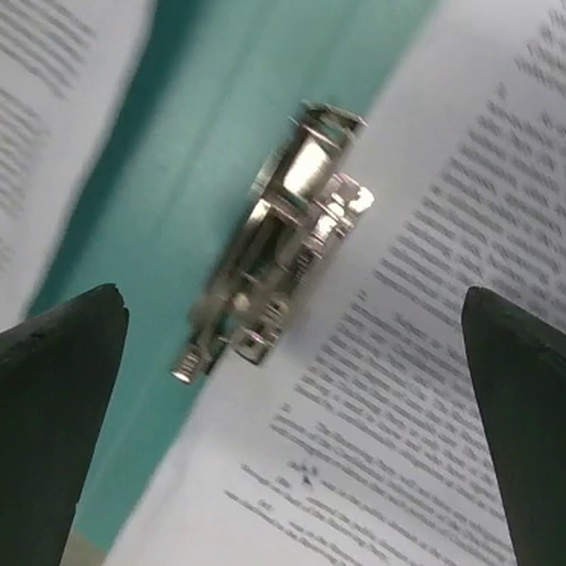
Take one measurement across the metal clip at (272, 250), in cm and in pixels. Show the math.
Physical span ≈ 2.6 cm
Endpoints: (240, 229), (312, 277)
Apparent span = √((312 − 240)² + (277 − 229)²) = 87 px
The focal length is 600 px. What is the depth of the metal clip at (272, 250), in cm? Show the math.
Distance = focal length × physical span / apparent span = 600 × 2.6 / 87 = 17.9 cm
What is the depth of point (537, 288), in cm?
16.8
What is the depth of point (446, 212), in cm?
16.7
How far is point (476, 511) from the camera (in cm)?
19.5
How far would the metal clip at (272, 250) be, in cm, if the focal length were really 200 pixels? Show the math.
Distance = focal length × physical span / apparent span = 200 × 2.6 / 87 = 6.0 cm
